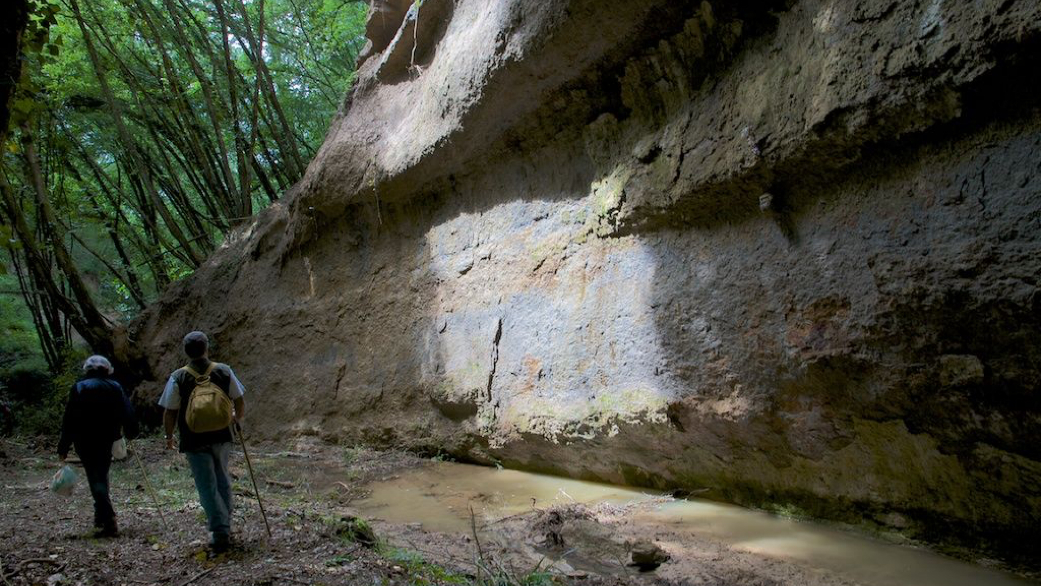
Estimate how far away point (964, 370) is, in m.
3.088
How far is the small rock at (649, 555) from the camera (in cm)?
343.0
